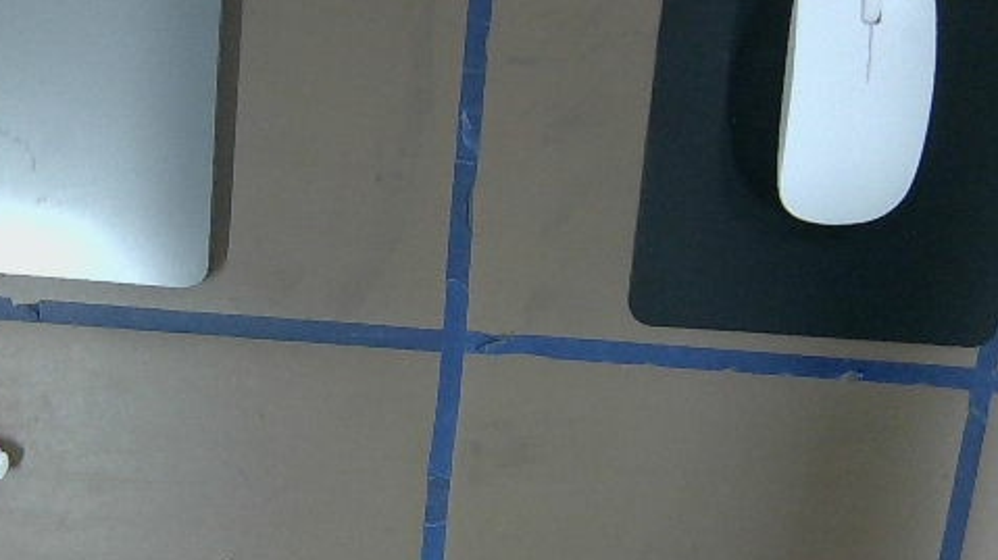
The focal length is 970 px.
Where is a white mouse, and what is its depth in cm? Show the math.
Location: (857, 80)
Edge pixels: (784, 76), (933, 91)
Size in the image = √((933 − 784)² + (91 − 76)²) = 150 px
Actual size ≈ 6.1 cm
Distance = focal length × actual size / size in the image = 970 × 6.1 / 150 = 39.4 cm
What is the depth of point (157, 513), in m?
0.435
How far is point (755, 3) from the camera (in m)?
0.398
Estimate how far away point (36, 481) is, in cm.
43.1
